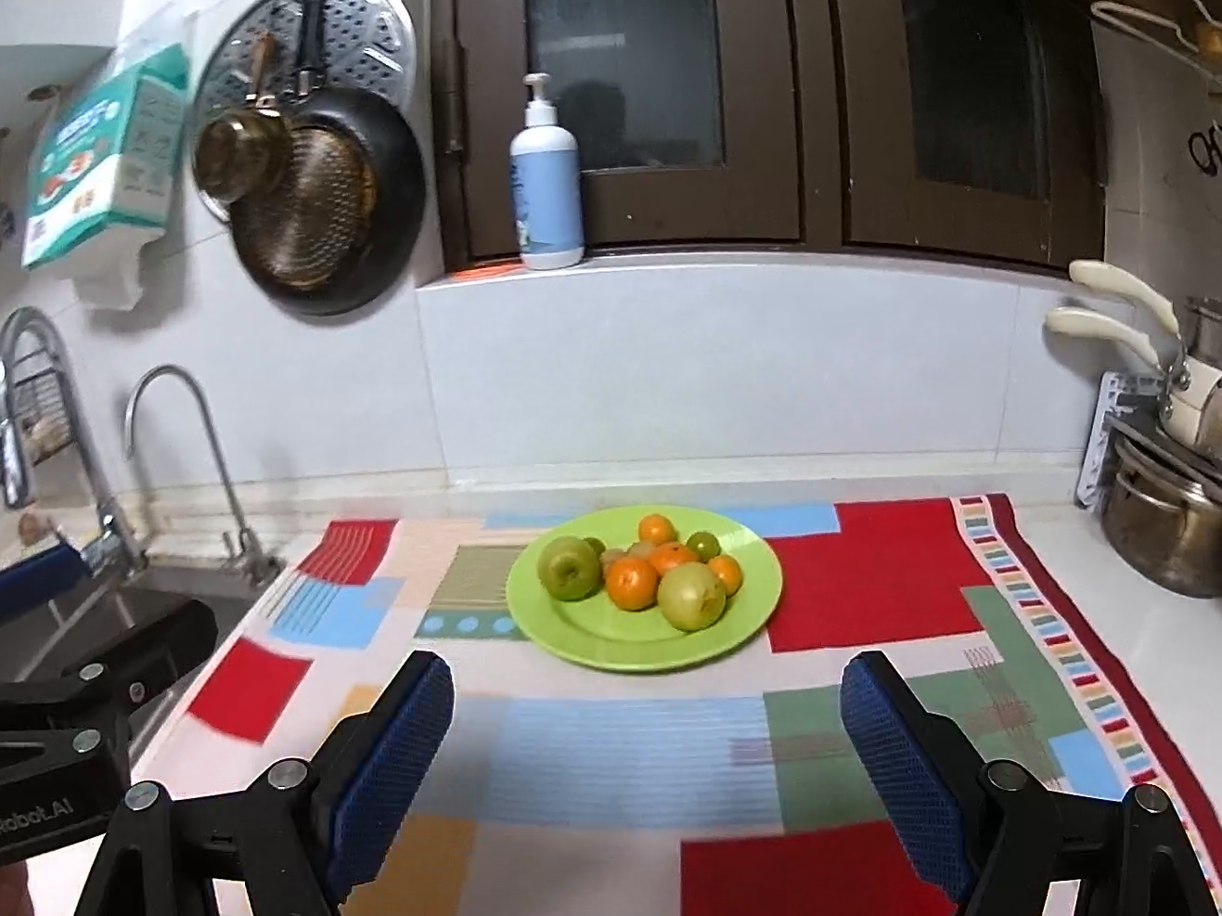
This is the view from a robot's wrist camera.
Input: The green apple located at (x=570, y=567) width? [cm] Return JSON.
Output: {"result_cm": 5.0}
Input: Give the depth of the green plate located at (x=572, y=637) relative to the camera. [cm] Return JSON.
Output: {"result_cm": 40.0}
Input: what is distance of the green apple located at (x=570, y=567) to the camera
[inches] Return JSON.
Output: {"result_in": 17.1}
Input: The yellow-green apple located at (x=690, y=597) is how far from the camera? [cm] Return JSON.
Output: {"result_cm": 39.0}
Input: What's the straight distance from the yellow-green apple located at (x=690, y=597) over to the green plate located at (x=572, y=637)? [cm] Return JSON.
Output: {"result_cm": 9.0}
